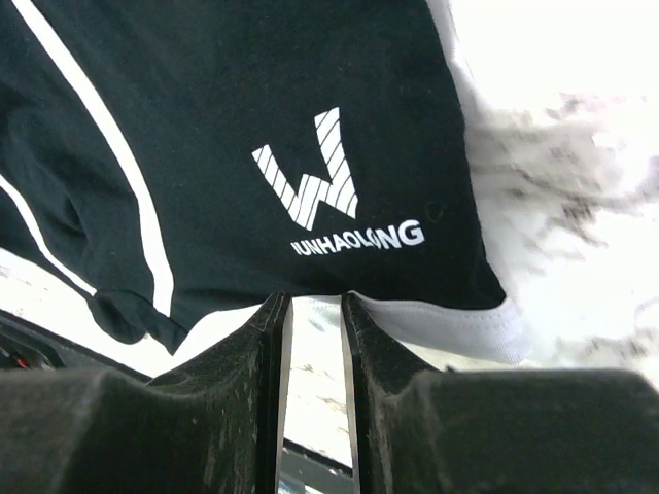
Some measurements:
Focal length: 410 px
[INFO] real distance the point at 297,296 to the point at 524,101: 0.105 m.
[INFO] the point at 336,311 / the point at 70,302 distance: 0.233 m.
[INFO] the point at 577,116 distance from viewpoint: 0.085 m.
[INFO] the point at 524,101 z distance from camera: 0.088 m.
